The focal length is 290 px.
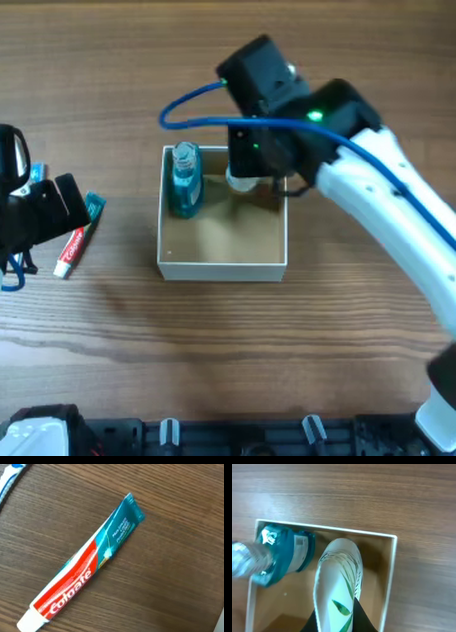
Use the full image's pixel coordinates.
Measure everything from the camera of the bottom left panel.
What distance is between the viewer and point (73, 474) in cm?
25.1

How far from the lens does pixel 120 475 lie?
0.260 metres

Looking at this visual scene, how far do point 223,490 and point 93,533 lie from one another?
12.7cm

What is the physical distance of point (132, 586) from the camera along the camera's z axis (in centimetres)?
26.4

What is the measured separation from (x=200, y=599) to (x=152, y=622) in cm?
5.0

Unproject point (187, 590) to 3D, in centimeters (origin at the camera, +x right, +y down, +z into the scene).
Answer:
(6.9, 3.9, 27.4)

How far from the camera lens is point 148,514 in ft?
0.871

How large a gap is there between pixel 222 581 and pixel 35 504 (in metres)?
0.185

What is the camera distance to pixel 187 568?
274 millimetres

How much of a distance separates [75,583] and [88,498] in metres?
0.074

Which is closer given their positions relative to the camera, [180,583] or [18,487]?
[18,487]

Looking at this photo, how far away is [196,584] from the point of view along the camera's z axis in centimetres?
27.6

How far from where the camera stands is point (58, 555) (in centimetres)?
25.0

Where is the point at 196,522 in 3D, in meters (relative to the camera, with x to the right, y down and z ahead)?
(0.076, -0.023, 0.275)

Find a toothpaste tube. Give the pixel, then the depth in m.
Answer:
(79,568), 0.235 m

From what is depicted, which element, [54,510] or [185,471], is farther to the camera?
[185,471]

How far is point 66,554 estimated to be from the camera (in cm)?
25.1
